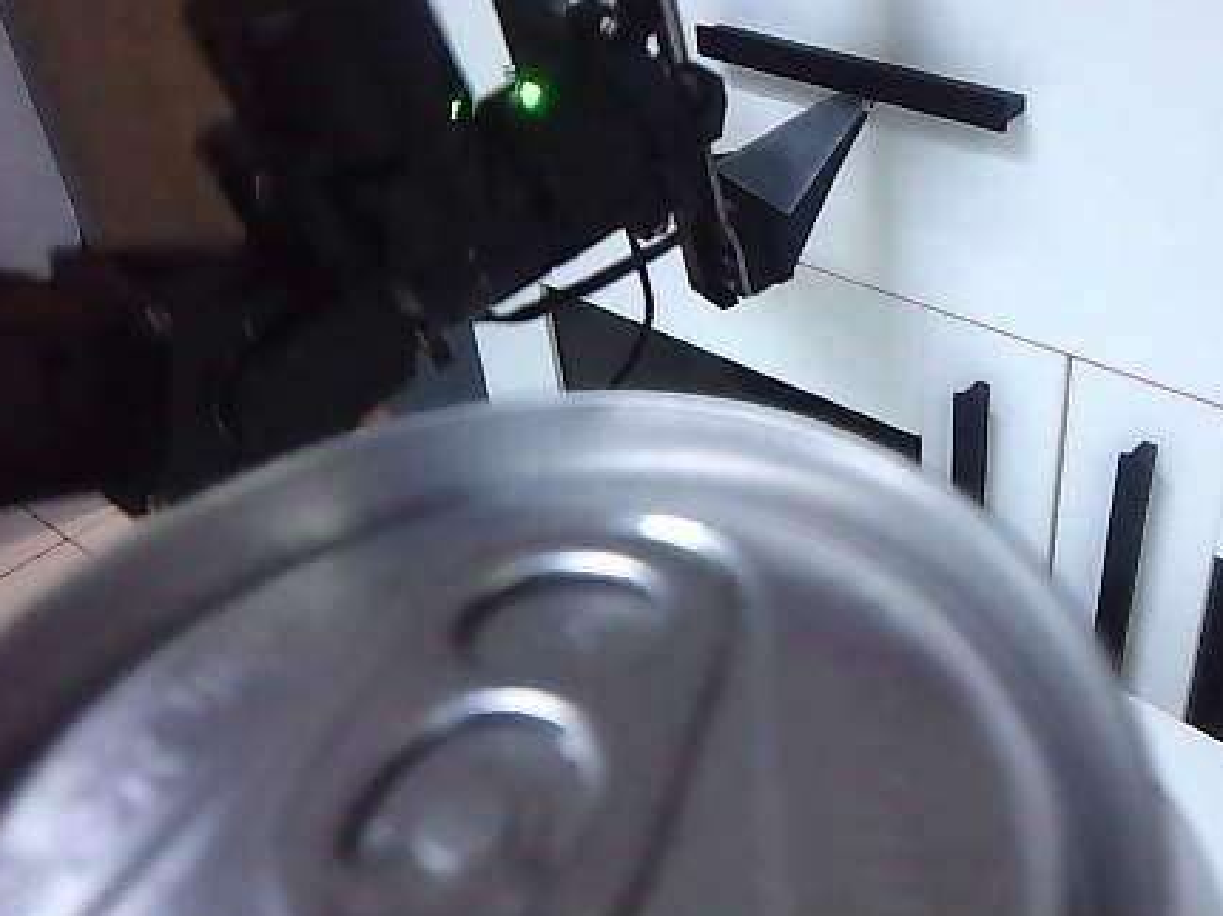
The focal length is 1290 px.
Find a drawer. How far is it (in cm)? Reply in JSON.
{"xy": [1144, 465], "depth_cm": 51.7}
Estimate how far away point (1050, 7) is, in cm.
45.0
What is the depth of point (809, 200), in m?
0.476
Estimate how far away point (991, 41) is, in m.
0.472
